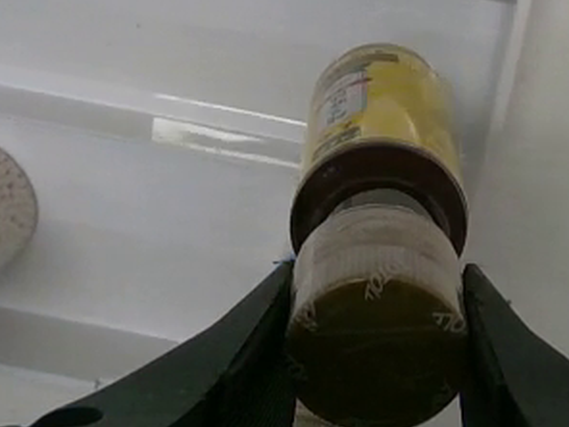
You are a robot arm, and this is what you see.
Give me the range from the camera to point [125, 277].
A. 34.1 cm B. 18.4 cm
A
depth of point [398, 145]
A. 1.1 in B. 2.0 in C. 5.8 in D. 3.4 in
C
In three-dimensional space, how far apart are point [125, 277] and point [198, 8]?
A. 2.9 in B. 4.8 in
B
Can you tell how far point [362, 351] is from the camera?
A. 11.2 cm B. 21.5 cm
A
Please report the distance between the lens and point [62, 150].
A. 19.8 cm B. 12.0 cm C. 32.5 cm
C
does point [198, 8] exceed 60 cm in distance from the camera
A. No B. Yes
A
